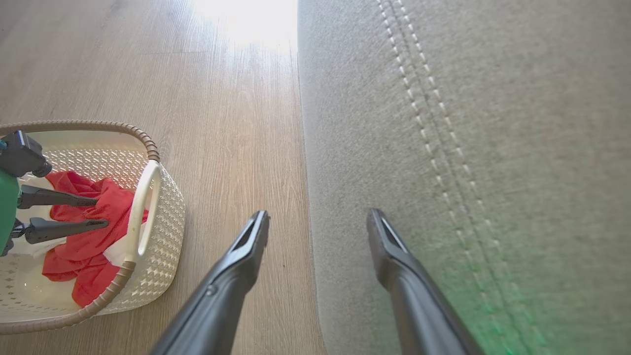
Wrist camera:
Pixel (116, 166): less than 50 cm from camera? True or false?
true
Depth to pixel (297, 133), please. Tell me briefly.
50.1 cm.
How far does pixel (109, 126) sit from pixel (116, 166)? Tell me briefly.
Straight line: 9.2 cm.
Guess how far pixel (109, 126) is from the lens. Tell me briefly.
About 30.6 cm.
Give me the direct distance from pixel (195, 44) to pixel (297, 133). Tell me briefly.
It comes to 37.4 cm.
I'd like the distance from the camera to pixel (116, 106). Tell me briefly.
The camera is 50.8 cm from pixel (116, 106).
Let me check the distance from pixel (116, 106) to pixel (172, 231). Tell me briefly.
Best guess: 36.0 cm.
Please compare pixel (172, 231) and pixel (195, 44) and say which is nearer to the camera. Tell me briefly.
Going with pixel (172, 231).
